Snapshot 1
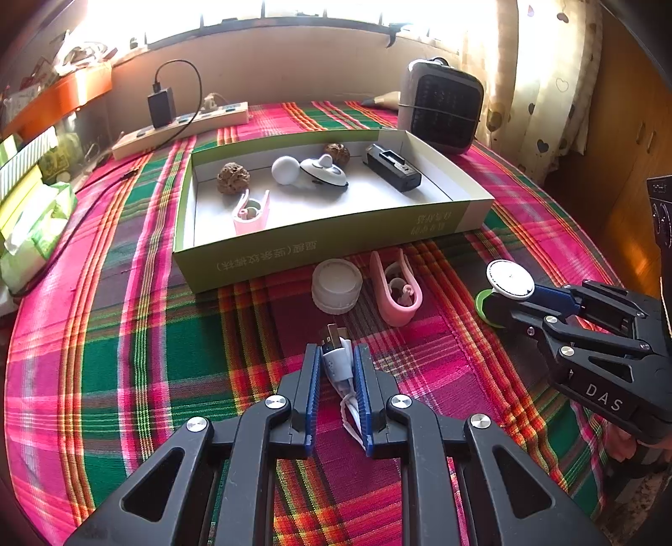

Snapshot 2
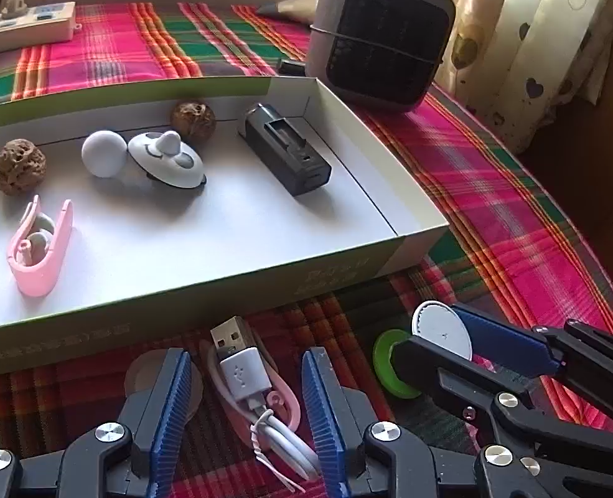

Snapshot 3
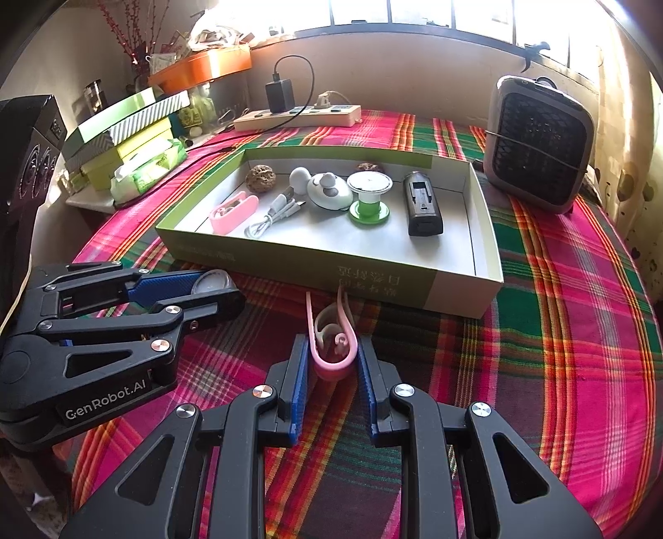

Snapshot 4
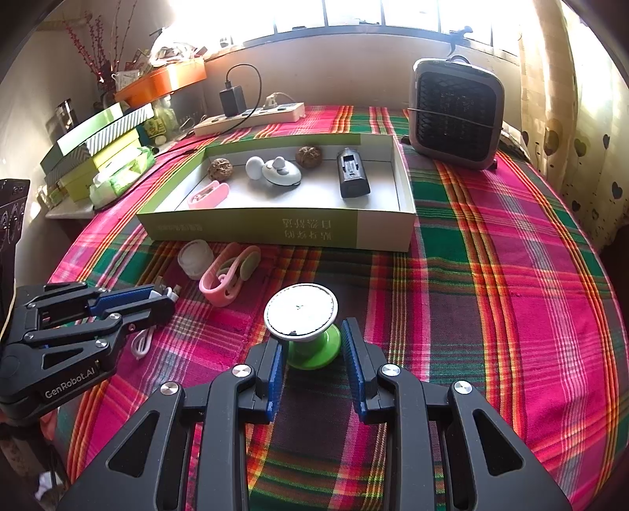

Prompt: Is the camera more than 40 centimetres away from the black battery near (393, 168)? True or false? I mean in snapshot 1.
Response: False.

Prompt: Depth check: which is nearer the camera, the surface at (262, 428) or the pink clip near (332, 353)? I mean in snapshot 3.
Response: The surface at (262, 428).

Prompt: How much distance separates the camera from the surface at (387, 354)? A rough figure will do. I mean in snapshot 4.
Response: 12 centimetres.

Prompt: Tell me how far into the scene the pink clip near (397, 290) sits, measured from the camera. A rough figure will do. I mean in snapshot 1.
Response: 15 centimetres.

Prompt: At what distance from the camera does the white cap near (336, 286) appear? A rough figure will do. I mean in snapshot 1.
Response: 14 centimetres.

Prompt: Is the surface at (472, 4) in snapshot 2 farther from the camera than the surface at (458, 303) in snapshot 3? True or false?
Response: True.

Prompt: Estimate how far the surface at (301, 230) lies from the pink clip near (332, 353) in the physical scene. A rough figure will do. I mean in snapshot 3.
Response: 11 centimetres.

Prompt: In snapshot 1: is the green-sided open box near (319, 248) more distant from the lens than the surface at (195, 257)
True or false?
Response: True.

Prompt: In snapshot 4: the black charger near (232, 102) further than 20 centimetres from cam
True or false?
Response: True.

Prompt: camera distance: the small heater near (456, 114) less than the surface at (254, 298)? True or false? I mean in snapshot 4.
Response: False.

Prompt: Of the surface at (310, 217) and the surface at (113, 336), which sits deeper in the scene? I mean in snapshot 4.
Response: The surface at (310, 217).

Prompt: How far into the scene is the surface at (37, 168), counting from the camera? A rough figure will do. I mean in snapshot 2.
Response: 15 centimetres.

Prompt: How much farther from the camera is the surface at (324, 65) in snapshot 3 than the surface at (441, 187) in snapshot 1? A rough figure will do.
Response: 21 centimetres.

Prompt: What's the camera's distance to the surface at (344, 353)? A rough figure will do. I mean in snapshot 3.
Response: 11 centimetres.

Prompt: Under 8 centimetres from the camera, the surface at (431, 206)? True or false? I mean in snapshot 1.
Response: False.

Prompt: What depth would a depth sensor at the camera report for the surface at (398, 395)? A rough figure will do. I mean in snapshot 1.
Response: 8 centimetres.

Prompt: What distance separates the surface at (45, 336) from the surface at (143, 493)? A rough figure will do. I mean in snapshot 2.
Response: 7 centimetres.

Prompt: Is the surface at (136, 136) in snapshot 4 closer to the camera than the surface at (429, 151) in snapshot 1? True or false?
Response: False.

